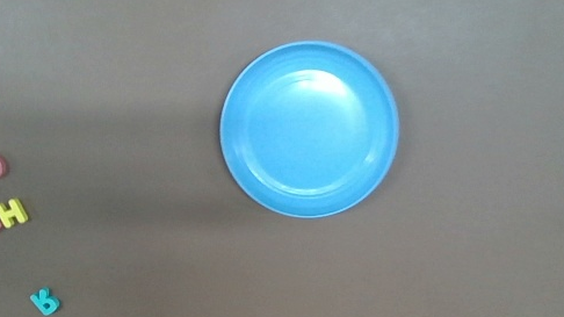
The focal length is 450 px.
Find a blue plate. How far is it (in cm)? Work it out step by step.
Position in the image: (309, 122)
Opposite edges: (221, 130), (398, 130)
Span in pixels = 398 - 221 = 177 px
Physical span ≈ 19.9 cm
Distance = focal length × physical span / span in pixels = 450 × 19.9 / 177 = 50.6 cm
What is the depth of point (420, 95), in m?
0.51
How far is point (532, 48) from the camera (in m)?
0.49
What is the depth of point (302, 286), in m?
0.59
